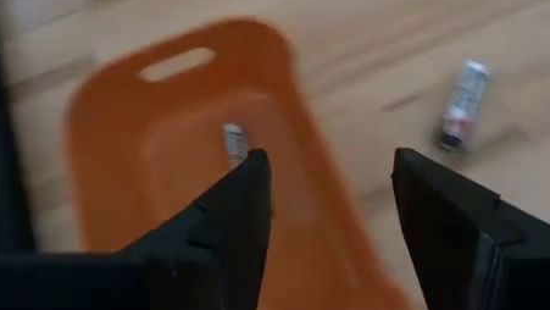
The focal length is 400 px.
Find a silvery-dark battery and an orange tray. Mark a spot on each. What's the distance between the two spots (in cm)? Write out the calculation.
Silvery-dark battery: at (459, 120), depth ≈ 20.7 cm
Orange tray: at (144, 123), depth ≈ 21.2 cm
Offset across the image ≈ 16.7 cm
Depth offset = 21.2 - 20.7 = 0.5 cm
Straight-line distance = √(offset across the image² + depth offset²) = √(16.7² + 0.5²) = 16.7 cm
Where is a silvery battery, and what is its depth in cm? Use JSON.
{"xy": [235, 140], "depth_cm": 21.7}
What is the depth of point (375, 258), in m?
0.176
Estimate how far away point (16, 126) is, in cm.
22.9
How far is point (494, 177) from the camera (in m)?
0.204
